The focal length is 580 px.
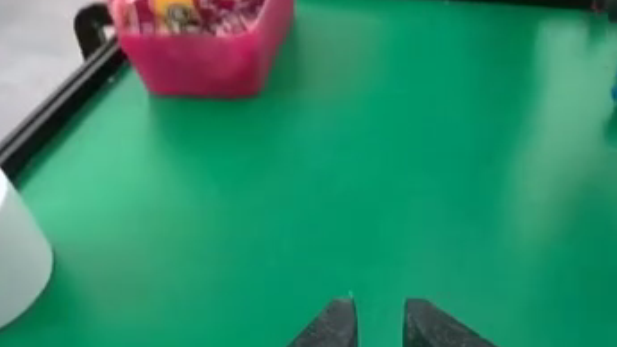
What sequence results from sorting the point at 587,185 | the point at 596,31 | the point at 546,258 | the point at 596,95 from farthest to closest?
the point at 596,31
the point at 596,95
the point at 587,185
the point at 546,258

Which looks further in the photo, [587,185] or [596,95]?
[596,95]

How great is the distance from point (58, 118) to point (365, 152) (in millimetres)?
274

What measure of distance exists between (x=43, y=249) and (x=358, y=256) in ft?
0.69

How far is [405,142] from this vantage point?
0.46 meters

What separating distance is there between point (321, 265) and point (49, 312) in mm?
177

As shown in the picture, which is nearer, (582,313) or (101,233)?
(582,313)

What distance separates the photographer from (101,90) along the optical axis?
0.56 m

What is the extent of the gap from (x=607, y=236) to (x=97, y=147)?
39.7 cm

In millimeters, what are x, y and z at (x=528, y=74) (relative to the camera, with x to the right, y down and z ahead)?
(194, -87, 513)

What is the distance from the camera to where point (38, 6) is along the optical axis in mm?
2761

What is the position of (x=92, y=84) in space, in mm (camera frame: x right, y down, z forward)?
(-201, -81, 555)

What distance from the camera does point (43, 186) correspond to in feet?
1.52

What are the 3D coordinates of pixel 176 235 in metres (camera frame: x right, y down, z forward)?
(-0.093, 0.044, 0.409)

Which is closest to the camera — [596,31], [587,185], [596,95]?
[587,185]

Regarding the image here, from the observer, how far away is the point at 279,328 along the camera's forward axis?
13.49 inches

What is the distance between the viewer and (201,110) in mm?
518

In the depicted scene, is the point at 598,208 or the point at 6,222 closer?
the point at 6,222

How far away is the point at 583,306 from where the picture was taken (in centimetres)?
33.4

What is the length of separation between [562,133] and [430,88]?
11.9 cm

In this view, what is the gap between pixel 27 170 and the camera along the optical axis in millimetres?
479

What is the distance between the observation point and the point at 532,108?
1.563 feet

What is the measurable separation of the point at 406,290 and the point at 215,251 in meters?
0.13
